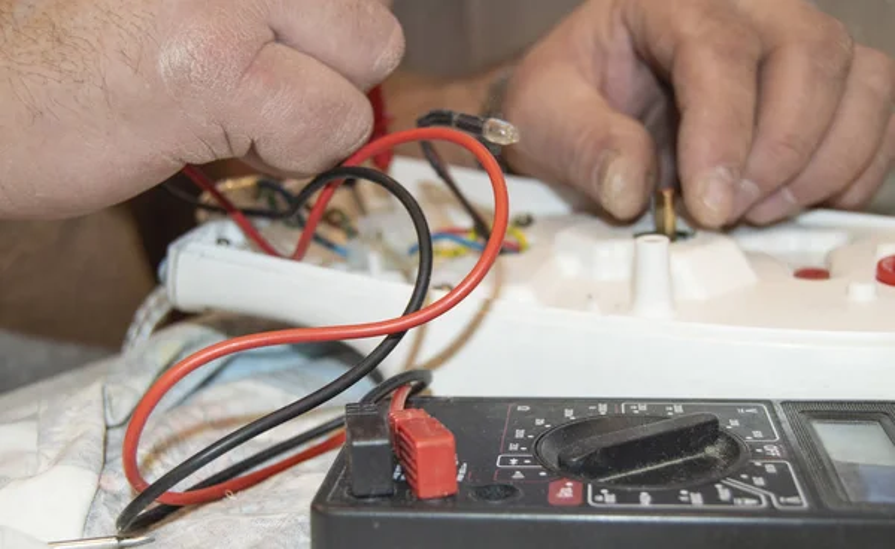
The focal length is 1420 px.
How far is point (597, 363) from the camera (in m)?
0.352
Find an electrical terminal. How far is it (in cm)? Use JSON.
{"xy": [425, 452], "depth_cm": 28.9}
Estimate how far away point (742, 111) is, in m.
0.415
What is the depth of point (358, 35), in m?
0.377
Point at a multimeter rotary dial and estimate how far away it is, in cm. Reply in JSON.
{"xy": [642, 451], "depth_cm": 30.2}
